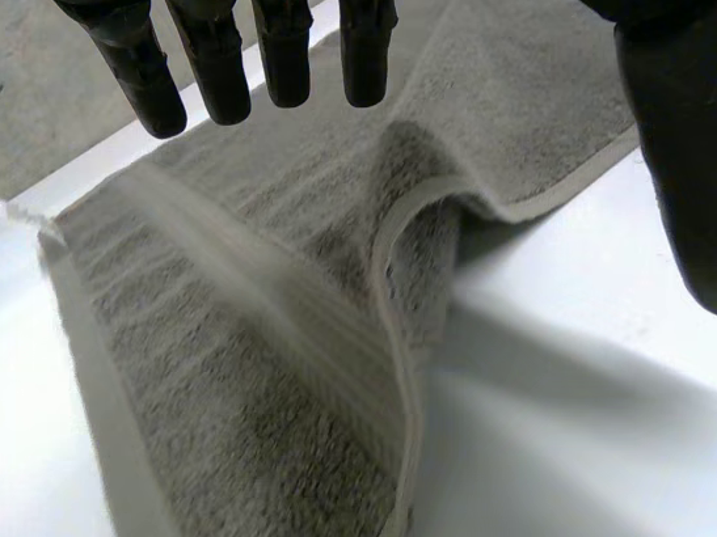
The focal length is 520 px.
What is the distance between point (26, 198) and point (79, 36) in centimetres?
19.8

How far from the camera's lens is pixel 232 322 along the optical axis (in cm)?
21.6

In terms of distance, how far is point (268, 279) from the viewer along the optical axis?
0.741 ft

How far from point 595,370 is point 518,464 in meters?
0.035

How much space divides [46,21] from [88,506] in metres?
0.599

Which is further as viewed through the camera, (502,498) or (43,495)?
(43,495)

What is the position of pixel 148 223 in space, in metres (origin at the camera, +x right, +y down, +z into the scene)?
(-0.132, -0.028, 0.329)

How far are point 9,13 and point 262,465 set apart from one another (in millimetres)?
635

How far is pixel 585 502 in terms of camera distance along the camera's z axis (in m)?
0.116

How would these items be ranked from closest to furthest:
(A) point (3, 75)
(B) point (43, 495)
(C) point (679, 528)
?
(C) point (679, 528) < (B) point (43, 495) < (A) point (3, 75)

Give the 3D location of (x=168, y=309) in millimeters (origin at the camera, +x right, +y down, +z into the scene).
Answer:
(-89, 19, 246)

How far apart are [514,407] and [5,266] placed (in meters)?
0.430

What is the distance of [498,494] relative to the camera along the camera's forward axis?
125 millimetres

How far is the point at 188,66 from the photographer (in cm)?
67.8

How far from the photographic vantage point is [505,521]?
0.392 feet

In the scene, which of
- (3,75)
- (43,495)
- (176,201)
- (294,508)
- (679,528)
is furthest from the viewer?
(3,75)

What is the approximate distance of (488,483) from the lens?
127 mm

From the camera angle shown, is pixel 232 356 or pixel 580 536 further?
pixel 232 356

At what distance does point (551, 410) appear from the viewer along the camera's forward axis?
135mm

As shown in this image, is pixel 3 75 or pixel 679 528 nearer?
pixel 679 528

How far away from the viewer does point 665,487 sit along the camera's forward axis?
0.367 feet

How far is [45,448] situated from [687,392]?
0.234 meters

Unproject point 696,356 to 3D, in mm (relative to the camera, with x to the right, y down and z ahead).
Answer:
(90, 23, 131)
